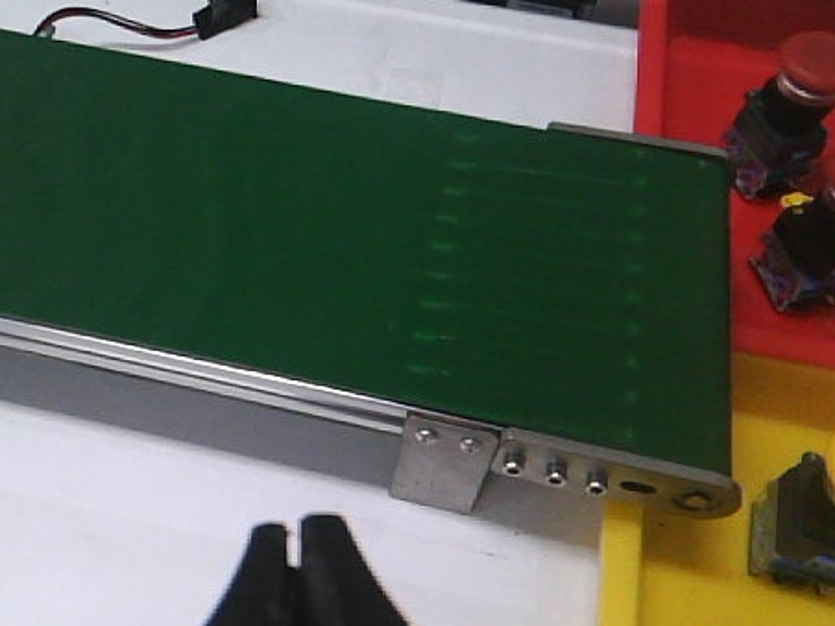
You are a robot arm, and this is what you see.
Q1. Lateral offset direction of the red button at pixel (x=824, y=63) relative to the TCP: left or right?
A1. Right.

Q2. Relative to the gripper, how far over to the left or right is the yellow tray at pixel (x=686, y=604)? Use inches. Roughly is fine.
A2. Right by 6 in.

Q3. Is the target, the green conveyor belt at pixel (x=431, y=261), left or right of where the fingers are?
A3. Right.

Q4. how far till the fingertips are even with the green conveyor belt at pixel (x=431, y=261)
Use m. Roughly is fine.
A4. 0.24 m.

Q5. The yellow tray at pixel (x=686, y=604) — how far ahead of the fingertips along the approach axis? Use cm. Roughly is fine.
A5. 19 cm.

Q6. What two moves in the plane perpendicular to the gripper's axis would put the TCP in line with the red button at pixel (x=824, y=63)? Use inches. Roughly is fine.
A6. Right by 9 in and up by 2 in.

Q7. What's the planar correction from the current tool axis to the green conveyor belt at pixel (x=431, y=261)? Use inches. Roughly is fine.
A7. Right by 2 in and down by 1 in.

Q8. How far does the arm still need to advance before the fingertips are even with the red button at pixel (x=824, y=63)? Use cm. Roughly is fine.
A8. 32 cm.

